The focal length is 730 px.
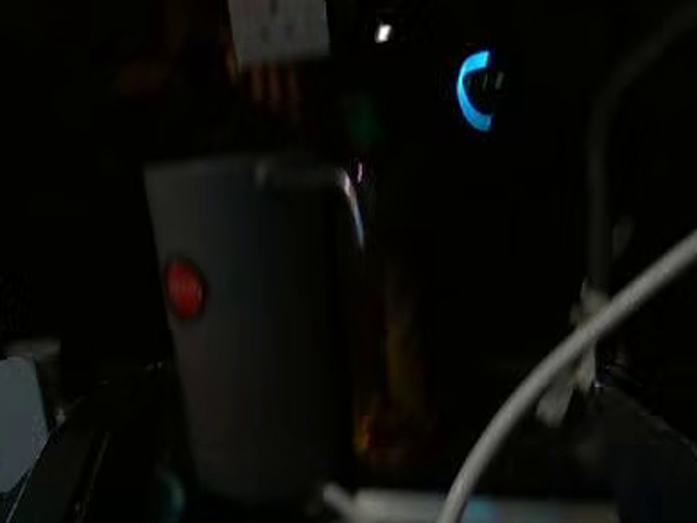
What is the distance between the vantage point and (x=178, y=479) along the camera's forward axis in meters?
0.492

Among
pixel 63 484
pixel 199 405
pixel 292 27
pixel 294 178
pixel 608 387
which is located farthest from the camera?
pixel 292 27

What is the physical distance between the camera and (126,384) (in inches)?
3.64

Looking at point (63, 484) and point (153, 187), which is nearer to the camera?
point (63, 484)

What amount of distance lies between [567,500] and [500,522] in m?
0.045

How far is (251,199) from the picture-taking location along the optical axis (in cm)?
45.0

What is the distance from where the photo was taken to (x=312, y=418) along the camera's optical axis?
49.6 cm

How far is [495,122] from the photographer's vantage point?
54.2cm

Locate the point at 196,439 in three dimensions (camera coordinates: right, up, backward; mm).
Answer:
(-108, -127, -505)

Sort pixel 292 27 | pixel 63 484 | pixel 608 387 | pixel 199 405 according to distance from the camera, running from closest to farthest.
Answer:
pixel 63 484
pixel 608 387
pixel 199 405
pixel 292 27

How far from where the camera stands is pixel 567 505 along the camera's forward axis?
1.536ft

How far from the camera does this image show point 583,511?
18.22 inches

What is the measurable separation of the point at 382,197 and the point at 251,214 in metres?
0.101

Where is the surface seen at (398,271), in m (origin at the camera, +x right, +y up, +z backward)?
(0.035, -0.007, -0.508)

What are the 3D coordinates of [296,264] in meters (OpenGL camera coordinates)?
(-0.034, -0.002, -0.473)

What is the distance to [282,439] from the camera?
1.595 feet

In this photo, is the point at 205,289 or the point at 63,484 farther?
the point at 205,289

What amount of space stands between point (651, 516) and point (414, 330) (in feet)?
1.422

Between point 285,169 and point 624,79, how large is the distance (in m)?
0.213

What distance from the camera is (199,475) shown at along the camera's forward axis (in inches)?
20.13

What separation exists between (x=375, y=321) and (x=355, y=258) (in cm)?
4.7

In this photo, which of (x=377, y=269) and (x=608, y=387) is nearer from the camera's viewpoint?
(x=608, y=387)

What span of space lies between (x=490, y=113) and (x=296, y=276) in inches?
7.65
